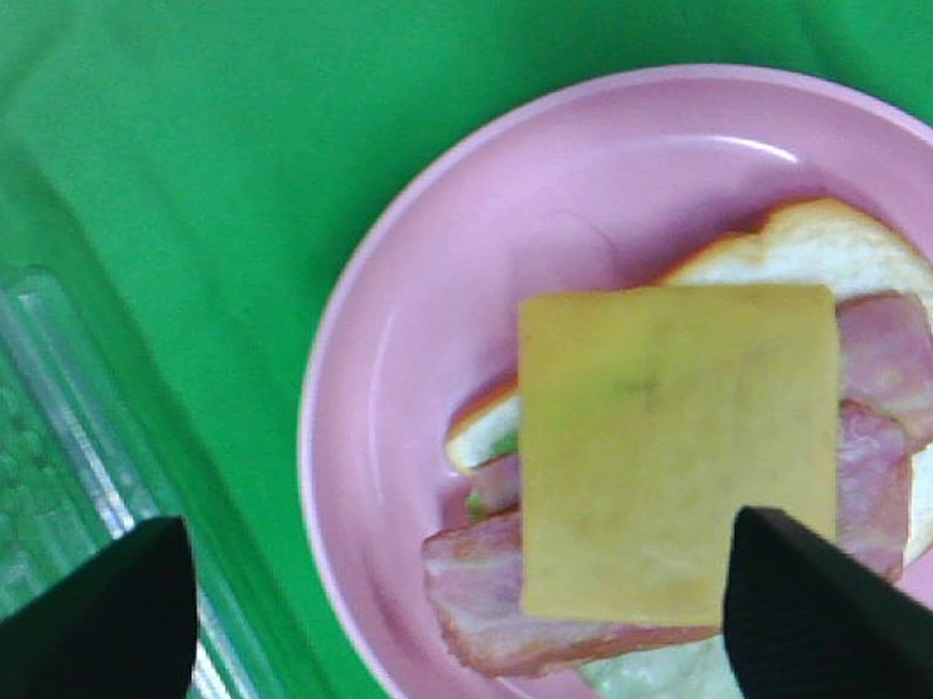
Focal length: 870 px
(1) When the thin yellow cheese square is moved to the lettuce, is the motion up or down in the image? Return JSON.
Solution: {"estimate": "down"}
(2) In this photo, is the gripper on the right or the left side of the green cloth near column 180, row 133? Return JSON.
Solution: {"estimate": "right"}
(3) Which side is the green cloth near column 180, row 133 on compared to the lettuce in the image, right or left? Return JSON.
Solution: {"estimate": "left"}
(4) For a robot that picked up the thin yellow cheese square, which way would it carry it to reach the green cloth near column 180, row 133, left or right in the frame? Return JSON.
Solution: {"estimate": "left"}
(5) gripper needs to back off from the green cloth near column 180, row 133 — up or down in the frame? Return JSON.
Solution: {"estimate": "down"}
